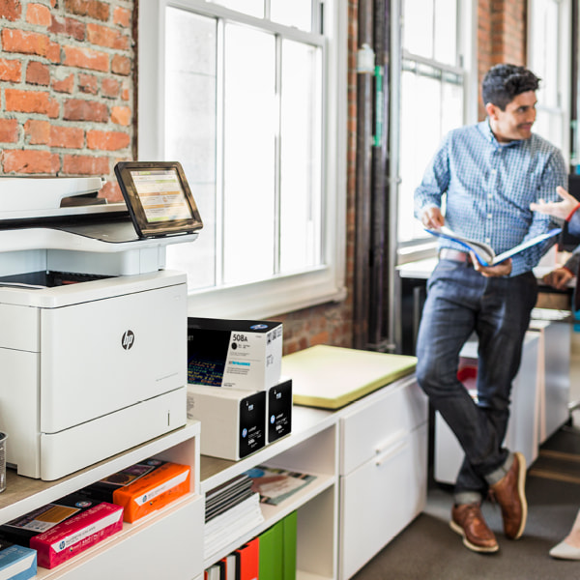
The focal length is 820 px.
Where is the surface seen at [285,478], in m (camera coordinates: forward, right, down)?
(2.72, -0.01, 0.63)

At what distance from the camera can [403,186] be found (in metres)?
4.74

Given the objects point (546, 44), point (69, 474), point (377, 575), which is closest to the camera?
point (69, 474)

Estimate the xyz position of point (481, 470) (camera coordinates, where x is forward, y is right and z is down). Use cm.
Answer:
(314, 74, 69)

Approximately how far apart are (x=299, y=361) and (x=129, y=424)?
1.51 metres

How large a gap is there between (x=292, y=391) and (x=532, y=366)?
1.60 m

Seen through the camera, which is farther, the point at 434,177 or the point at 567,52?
the point at 567,52

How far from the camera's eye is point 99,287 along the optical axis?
5.67 ft

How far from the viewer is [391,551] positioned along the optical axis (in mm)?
3035

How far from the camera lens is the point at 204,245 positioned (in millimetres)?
3068

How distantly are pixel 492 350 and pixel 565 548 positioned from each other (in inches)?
29.9

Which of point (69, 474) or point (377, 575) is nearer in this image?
point (69, 474)

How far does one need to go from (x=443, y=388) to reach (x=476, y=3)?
3.40 meters

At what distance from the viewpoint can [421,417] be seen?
3.31m

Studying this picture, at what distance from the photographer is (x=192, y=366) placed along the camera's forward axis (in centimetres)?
249

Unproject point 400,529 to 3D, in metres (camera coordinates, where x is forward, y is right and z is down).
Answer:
(3.14, 0.43, 0.92)

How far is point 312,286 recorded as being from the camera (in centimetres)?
364

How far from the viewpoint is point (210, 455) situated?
2328 mm

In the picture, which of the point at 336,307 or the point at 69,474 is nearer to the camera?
the point at 69,474

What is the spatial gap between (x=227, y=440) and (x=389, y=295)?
6.19ft

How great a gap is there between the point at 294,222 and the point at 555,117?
5271mm

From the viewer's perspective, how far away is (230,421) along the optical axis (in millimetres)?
2279

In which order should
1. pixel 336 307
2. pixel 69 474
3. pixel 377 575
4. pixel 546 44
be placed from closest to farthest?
1. pixel 69 474
2. pixel 377 575
3. pixel 336 307
4. pixel 546 44
